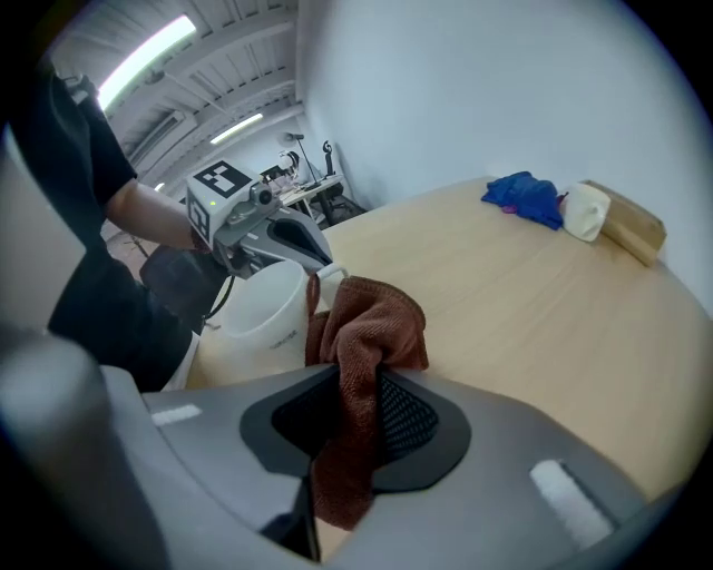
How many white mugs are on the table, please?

Just one mug.

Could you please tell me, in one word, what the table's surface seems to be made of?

Wood

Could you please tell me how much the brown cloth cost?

Sorry, I can't tell from the photo.

Next, the distance between the spot at pixel <270, 382> and the cloth at <374, 328>. I need it in cm. Just the number.

6

